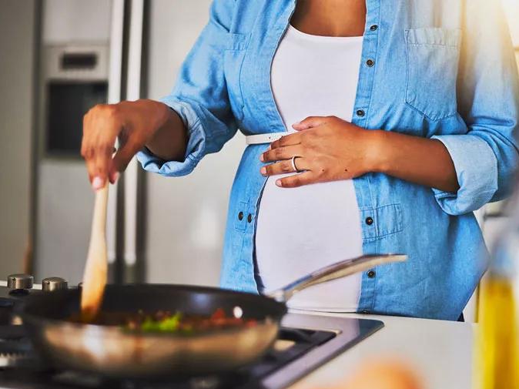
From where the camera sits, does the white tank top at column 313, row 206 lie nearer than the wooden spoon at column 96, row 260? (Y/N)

N.

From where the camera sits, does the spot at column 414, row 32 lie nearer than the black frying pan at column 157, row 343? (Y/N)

N.

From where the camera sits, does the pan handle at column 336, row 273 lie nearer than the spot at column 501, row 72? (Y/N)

Y.

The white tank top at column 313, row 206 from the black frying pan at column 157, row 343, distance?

89.9 cm.

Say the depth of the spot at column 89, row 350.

117.2 cm.

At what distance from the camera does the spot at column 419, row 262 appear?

201.8 cm.

